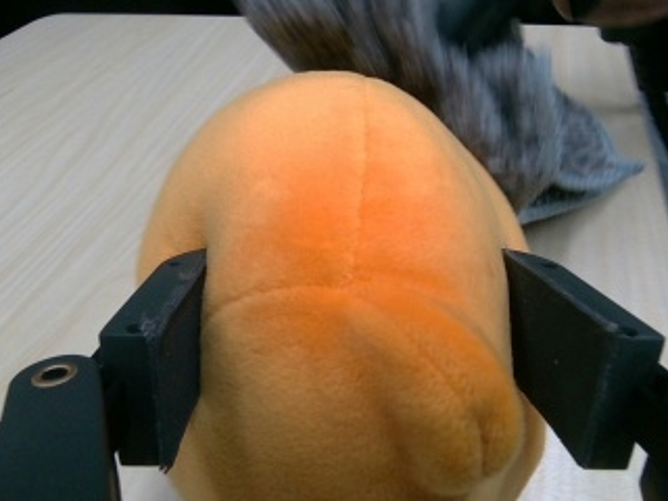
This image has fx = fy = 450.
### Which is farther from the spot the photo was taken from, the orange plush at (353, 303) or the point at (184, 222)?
the point at (184, 222)

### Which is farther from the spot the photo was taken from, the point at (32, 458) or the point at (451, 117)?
the point at (451, 117)

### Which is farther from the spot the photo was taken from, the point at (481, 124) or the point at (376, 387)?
the point at (481, 124)

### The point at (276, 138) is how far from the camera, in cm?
8.7 centimeters

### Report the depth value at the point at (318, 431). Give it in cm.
7.2 centimeters

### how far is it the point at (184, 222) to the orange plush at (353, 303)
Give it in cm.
4.5 centimeters

